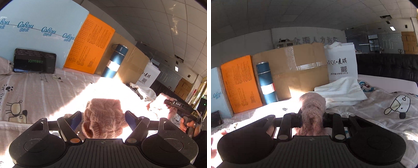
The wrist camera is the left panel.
How far is the phone @ x=34, y=63 from where the picture was taken? No need to be exact. Say it as you would aloud. -> two hundred forty-one millimetres
How far from the camera would you say the light blue board @ x=38, y=26 is? No need to be exact. Say it as you would aloud. -> one hundred ninety-five millimetres
How far away does the blue flask @ x=114, y=62 sit from the point where this was shot? No need to be exact. Say it as you would aloud. -> four hundred ninety millimetres
From the camera's point of view, is the orange board @ x=90, y=43 more than 200 millimetres away? Yes or no? -> yes
camera to pixel x=76, y=15 distance pls
No need to be exact. Say it as you would aloud. -> two hundred sixty-seven millimetres
